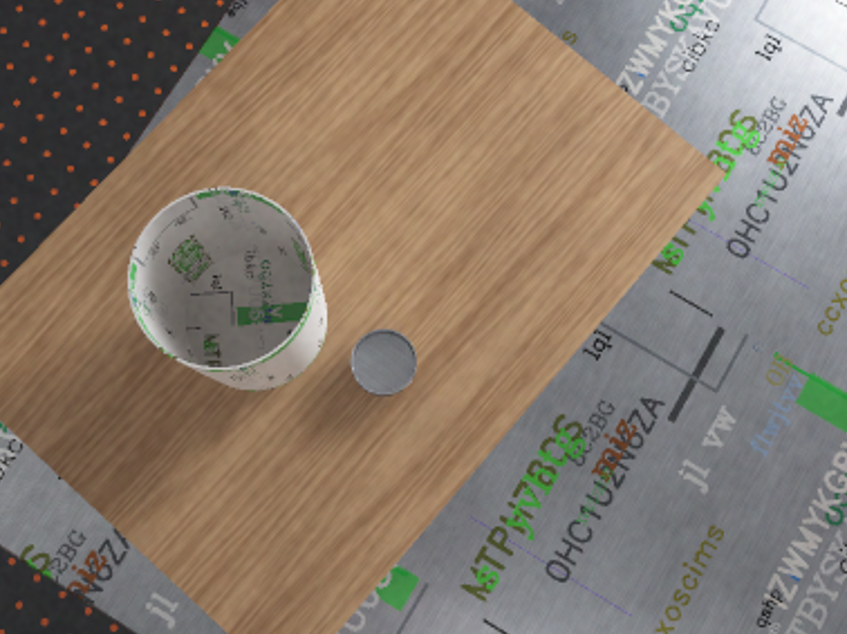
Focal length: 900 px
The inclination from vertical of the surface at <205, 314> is 90°.
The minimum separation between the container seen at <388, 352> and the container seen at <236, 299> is 0.024 meters.
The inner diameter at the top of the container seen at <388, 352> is 0.046 meters.
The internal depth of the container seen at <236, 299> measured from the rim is 0.145 meters.
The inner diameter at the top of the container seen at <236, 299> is 0.108 meters.
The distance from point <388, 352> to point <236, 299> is 0.122 meters.
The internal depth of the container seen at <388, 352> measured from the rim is 0.016 meters.
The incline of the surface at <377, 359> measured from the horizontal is 0°.
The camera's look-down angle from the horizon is 80°.
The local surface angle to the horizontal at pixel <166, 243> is 90°.
